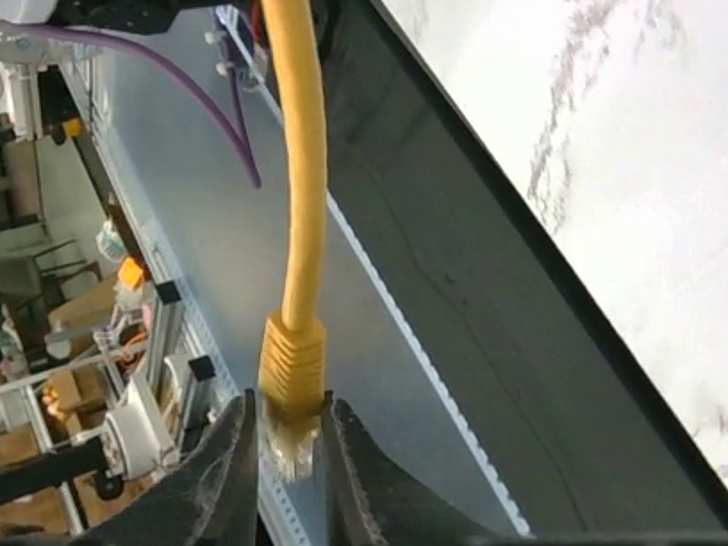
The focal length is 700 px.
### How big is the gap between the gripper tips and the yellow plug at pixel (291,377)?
~1.7 cm

